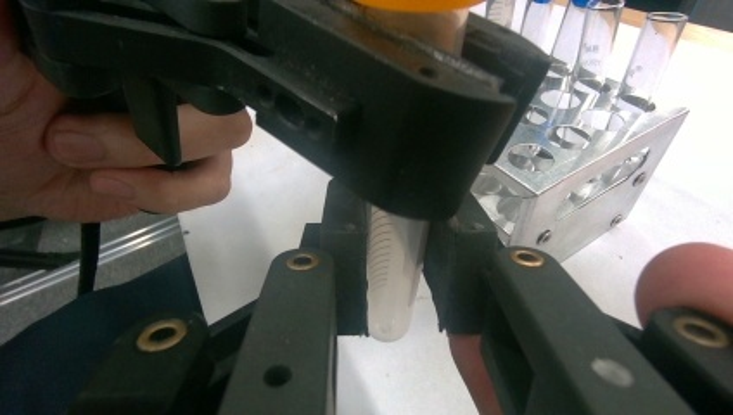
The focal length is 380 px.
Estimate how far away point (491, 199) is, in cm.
16.8
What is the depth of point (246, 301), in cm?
21.0
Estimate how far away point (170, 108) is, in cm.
8.6
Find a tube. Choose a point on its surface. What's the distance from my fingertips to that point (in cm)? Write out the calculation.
Where the fingertips would meet: pixel (395, 229), depth ≈ 11.2 cm
Tube: pixel (664, 23), depth ≈ 15.6 cm
Ahead = object depth - fingertip depth = 15.6 - 11.2 = 4.4 cm
Right of the fingertips ≈ 11.6 cm
Down from the fingertips ≈ -8.4 cm
Total distance = sqrt(ahead^2 + right^2 + down^2) = sqrt(4.4^2 + 11.6^2 + (-8.4)^2) = 15.0 cm
